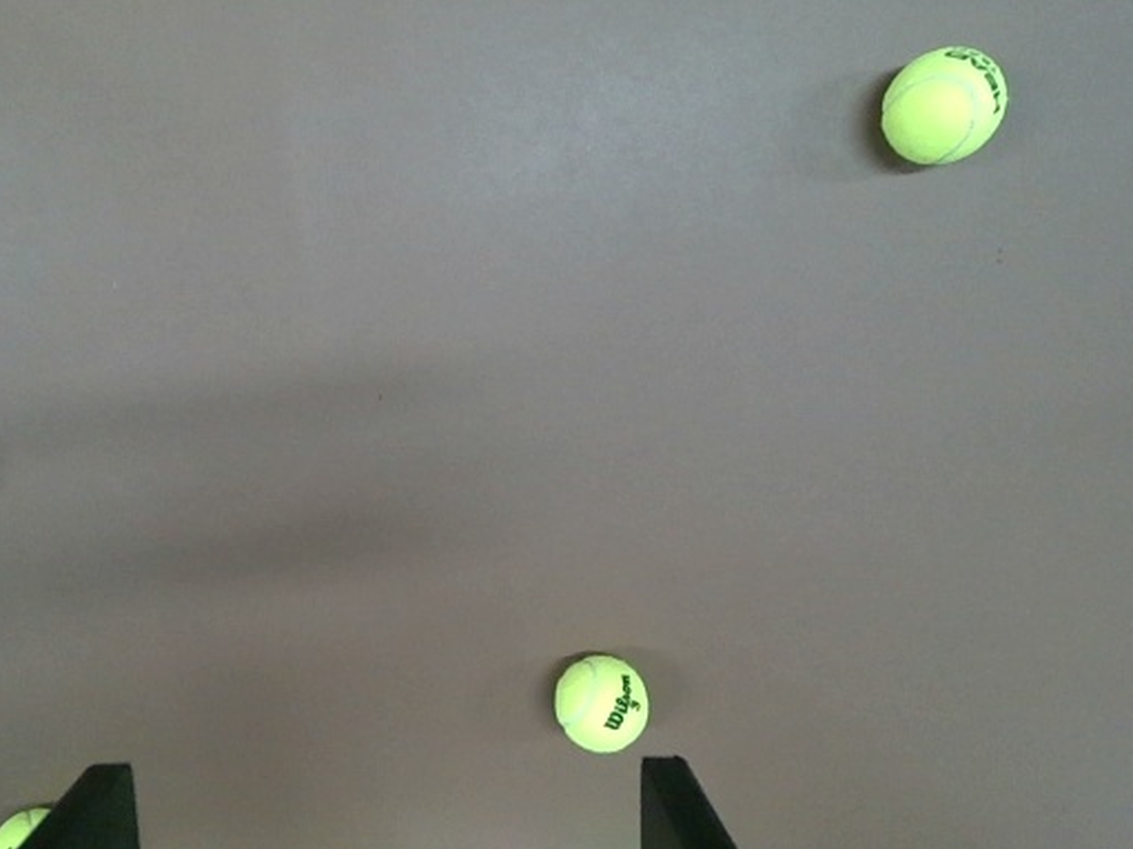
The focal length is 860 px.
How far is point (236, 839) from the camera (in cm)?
71.0
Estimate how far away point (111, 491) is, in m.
0.63
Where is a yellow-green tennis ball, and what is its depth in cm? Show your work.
Position in the image: (945, 103)
Endpoints: (945, 47), (945, 162)
Size in pixels = 162 − 47 = 115 px
True size ≈ 6.6 cm
Distance = focal length × true size / size in pixels = 860 × 6.6 / 115 = 49.4 cm
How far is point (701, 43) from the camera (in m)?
0.55
